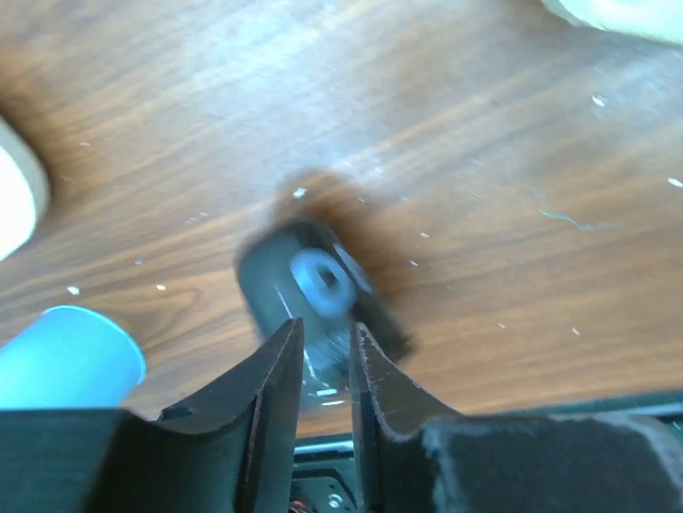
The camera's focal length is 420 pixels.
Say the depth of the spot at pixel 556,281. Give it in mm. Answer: 268 millimetres
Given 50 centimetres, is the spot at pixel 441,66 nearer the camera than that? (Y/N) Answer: Y
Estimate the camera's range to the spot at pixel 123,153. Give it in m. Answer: 0.277 metres
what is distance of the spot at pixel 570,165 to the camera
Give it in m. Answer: 0.229 metres
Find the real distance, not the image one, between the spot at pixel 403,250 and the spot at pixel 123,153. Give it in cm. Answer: 19.9 centimetres
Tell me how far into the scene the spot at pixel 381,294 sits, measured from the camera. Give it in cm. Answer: 29.8 centimetres
